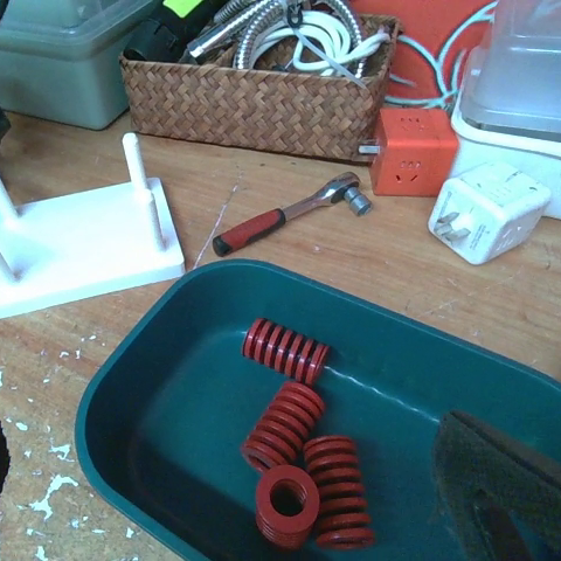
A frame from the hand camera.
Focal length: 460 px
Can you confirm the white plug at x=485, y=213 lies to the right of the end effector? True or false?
true

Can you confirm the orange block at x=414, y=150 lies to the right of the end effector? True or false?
true

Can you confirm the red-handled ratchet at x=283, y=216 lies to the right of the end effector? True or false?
true

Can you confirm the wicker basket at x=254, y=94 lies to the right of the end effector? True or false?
true

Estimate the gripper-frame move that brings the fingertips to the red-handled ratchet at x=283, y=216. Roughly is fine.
Shift 5 centimetres to the right, 6 centimetres down and 30 centimetres forward.

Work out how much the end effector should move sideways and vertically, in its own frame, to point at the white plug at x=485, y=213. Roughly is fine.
To center the white plug at x=485, y=213 on the tool axis, the gripper moves 19 centimetres to the right and 3 centimetres down.

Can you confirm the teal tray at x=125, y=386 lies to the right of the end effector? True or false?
false

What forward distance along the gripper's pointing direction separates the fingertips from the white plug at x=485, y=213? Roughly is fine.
Close to 25 centimetres.

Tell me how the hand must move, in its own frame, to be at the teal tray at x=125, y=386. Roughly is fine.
In gripper coordinates, the offset from the fingertips to the teal tray at x=125, y=386 is 5 centimetres to the left, 10 centimetres down and 13 centimetres forward.

